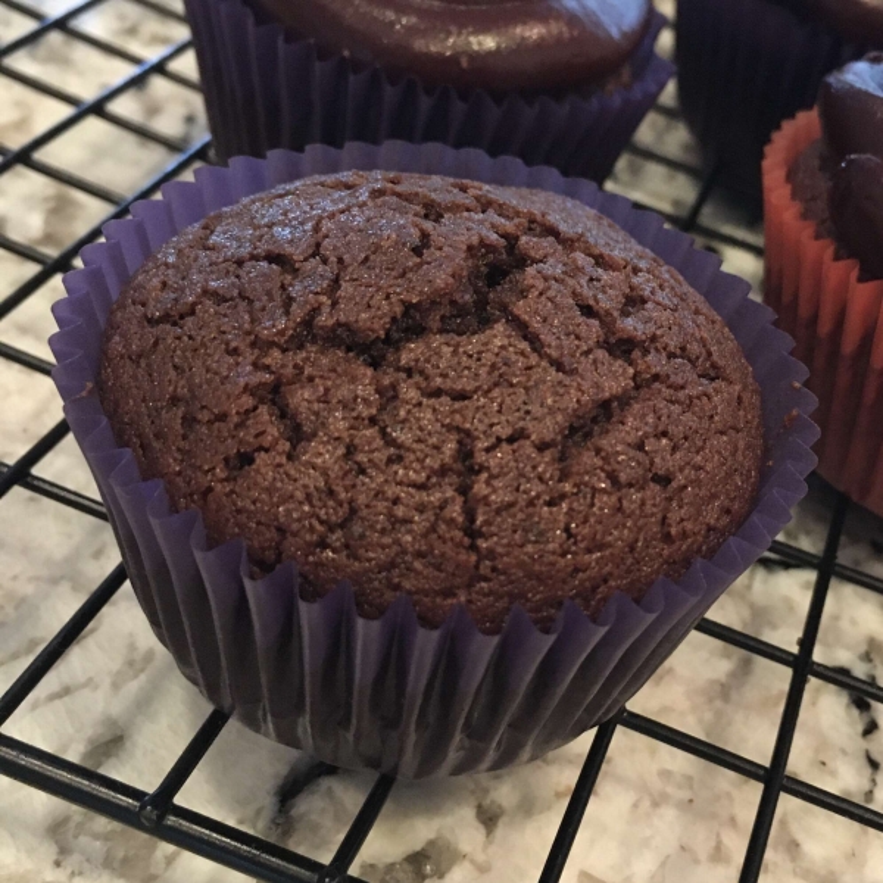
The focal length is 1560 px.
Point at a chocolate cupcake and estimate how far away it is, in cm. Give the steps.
Position in the image: (423, 443)
Endpoints: (58, 373), (788, 514)
Size in the image = sqrt((788 - 58)^2 + (514 - 373)^2) = 743 px
Actual size: about 6.6 cm
Distance from the camera = focal length * actual size / size in the image = 1560 * 6.6 / 743 = 13.9 cm
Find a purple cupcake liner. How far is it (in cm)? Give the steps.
Position in the image: (398, 655)
Endpoints: (80, 443), (704, 608)
Size in the image = sqrt((704 - 80)^2 + (608 - 443)^2) = 645 px
Actual size: about 5.8 cm
Distance from the camera = focal length * actual size / size in the image = 1560 * 5.8 / 645 = 14.0 cm
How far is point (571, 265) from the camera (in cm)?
14.8
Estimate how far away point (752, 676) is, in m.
0.171
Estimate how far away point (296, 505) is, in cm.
13.4
